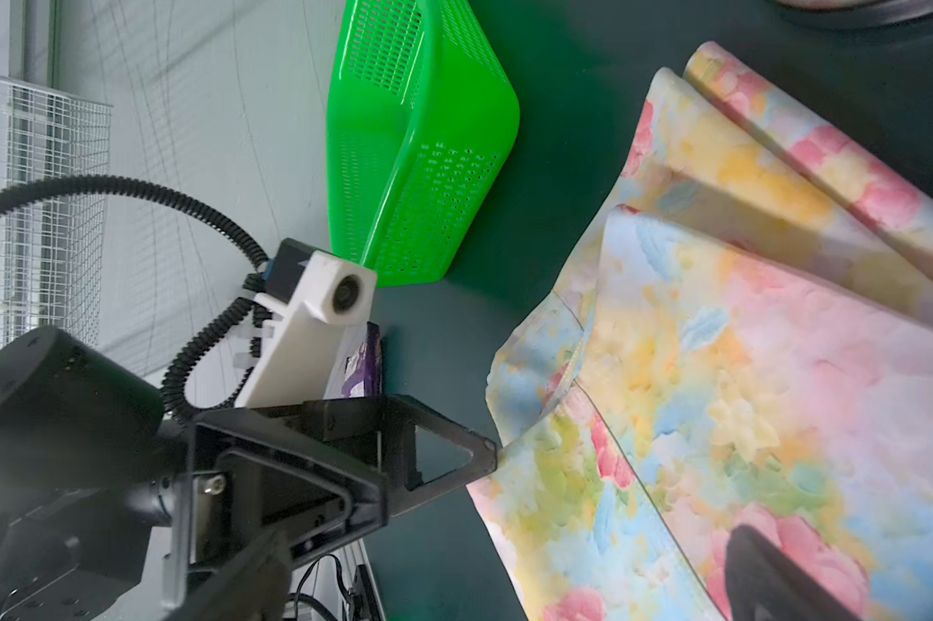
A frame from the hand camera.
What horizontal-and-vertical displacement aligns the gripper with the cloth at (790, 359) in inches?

Right 4.0 in; up 0.2 in.

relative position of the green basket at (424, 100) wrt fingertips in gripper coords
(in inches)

Left 1.8 in; up 2.9 in; forward 9.8 in.

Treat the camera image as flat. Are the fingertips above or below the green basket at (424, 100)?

Below.

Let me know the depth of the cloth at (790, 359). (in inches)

6.0 in.

